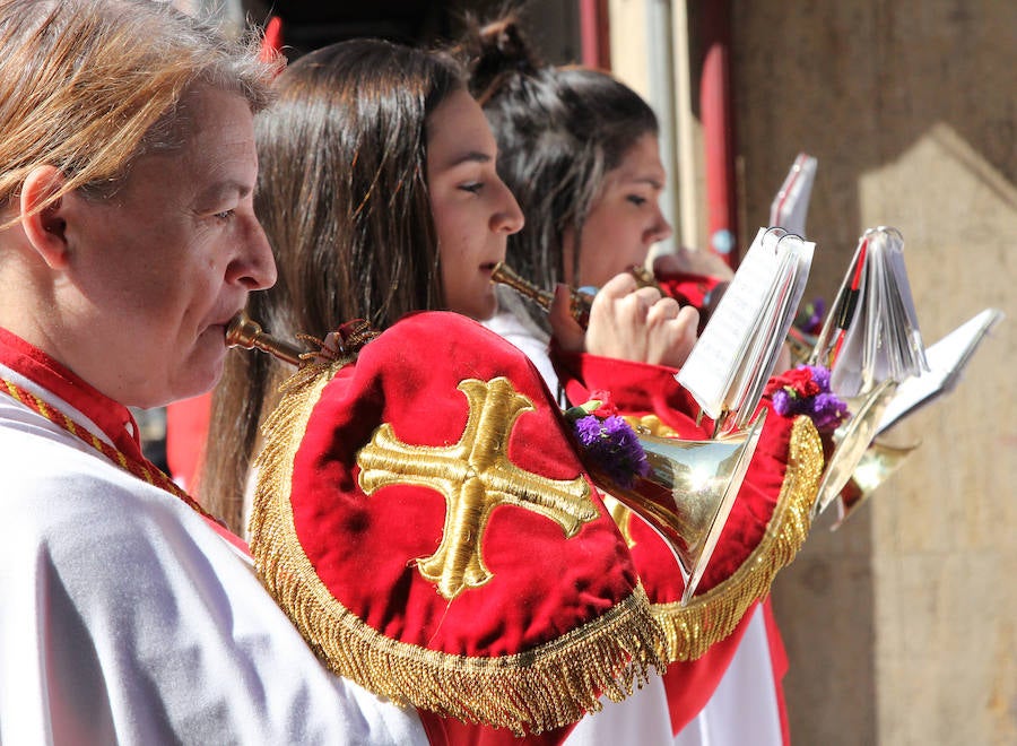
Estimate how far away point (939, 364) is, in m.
2.605
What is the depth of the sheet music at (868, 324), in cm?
238.7
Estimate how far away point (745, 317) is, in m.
2.026
